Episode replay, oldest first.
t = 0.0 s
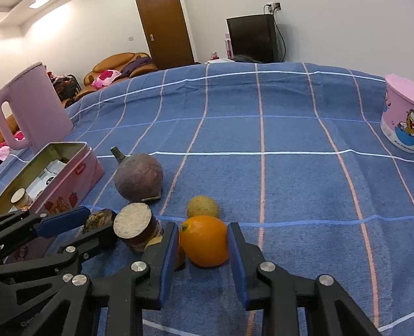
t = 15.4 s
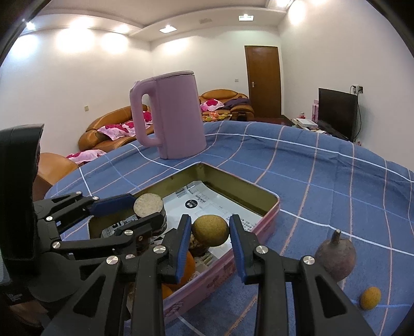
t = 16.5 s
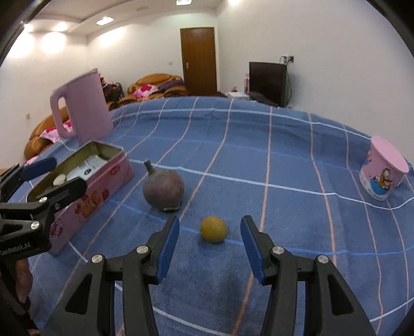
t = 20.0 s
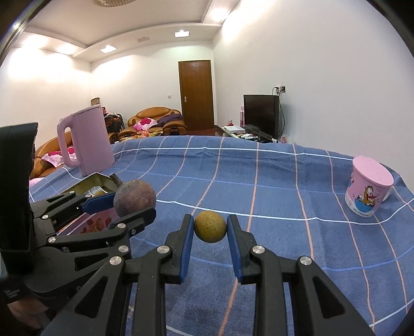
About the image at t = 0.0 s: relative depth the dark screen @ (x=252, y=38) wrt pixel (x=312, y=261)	1.303 meters.
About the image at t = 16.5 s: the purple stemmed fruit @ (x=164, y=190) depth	0.160 meters.
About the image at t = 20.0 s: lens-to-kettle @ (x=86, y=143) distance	0.375 meters.
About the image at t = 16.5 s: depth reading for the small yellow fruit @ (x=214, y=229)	0.141 meters.
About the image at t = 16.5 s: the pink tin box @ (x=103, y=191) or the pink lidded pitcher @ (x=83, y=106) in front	The pink tin box.
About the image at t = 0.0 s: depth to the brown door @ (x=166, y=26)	3.339 meters.
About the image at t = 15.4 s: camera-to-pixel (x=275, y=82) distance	3.333 meters.
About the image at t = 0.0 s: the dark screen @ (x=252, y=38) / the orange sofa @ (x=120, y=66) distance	2.756 meters.
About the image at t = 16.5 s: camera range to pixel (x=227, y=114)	0.318 meters.
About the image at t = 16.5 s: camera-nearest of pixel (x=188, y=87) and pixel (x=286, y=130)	Pixel (x=286, y=130).
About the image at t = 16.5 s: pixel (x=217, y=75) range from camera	3.672 meters.
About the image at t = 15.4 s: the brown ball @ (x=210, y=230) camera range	0.111 meters.
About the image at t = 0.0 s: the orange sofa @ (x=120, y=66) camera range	3.141 meters.
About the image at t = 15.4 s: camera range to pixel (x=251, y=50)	2.981 meters.
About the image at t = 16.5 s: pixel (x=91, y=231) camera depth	0.155 meters.
